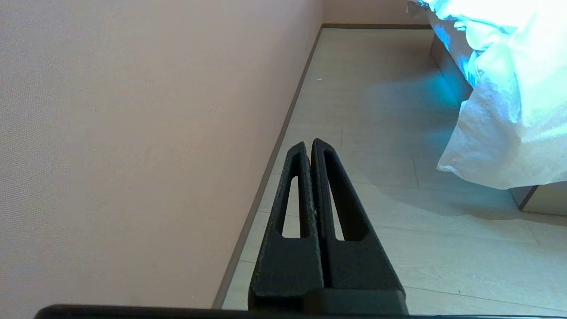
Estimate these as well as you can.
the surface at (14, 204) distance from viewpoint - 242 mm
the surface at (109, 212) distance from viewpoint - 348 mm
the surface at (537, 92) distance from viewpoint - 598 mm
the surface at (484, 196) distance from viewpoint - 980 mm
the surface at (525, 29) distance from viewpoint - 638 mm
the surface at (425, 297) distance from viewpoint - 739 mm
